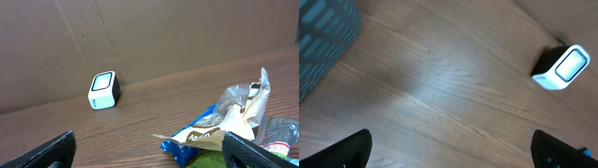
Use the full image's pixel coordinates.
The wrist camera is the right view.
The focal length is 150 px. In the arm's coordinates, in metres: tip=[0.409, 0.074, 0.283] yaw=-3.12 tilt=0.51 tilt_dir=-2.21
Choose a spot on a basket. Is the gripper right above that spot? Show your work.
Basket: at (322, 32)
Going straight down, the gripper lands at: (410, 91)
Offset right in the picture ≈ -0.113 m
Offset up in the picture ≈ 0.088 m
Picture right, in the arm's axes = (cos(yaw), sin(yaw)) = (cos(-3.12), sin(-3.12)) = (-1.000, -0.022)
Picture up, in the arm's axes = (-sin(yaw), cos(yaw)) = (0.022, -1.000)
Move = offset right * picture right + offset up * picture up = -0.113 * (-1.000, -0.022) + 0.088 * (0.022, -1.000) = (0.115, -0.086) m
Goal = tip + move = (0.409, 0.074) + (0.115, -0.086) = (0.524, -0.012) m
Length of the move = sqrt(0.115^2 + (-0.086)^2) = 0.144 m
Lined up (within 0.02 m)? 0.144 >= 0.02, so no
